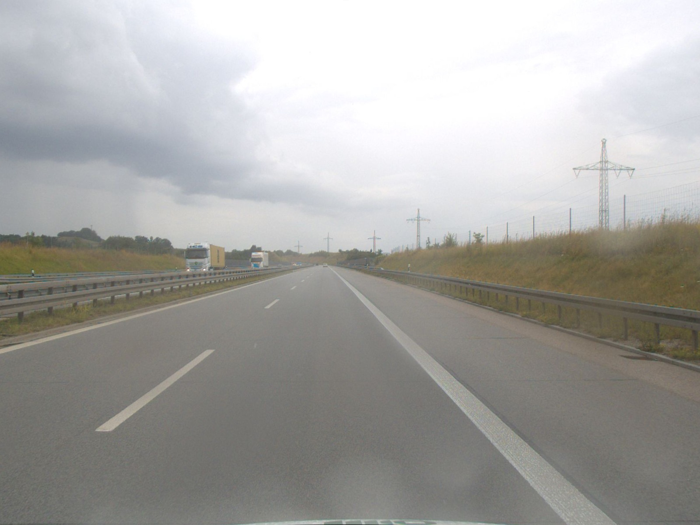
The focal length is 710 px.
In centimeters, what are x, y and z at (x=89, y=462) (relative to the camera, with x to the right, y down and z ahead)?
(-203, 148, 547)

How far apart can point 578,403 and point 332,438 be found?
308cm

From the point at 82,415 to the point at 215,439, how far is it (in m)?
1.78

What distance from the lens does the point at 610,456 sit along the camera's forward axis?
573cm

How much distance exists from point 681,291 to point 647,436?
35.1ft

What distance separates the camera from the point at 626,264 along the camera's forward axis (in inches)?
815

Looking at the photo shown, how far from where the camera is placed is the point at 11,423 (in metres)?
6.82

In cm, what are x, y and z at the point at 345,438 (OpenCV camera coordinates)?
(-4, 148, 625)

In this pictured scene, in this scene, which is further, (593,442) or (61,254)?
(61,254)

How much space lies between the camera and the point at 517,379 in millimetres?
9569

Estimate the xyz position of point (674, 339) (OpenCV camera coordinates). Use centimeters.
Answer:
(614, 138, 1343)

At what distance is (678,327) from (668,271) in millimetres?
6307

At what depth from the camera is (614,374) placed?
993 cm

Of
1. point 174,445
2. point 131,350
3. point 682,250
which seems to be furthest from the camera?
point 682,250

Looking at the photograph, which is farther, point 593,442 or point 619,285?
point 619,285

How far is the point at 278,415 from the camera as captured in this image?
23.6 feet

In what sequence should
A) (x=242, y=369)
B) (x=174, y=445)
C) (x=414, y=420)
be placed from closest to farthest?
1. (x=174, y=445)
2. (x=414, y=420)
3. (x=242, y=369)

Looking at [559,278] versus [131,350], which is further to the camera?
[559,278]

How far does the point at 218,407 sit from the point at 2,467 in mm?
2544

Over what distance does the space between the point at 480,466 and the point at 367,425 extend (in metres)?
1.53

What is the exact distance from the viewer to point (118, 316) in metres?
21.7

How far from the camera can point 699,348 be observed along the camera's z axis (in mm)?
11983

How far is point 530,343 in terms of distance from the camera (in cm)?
1347
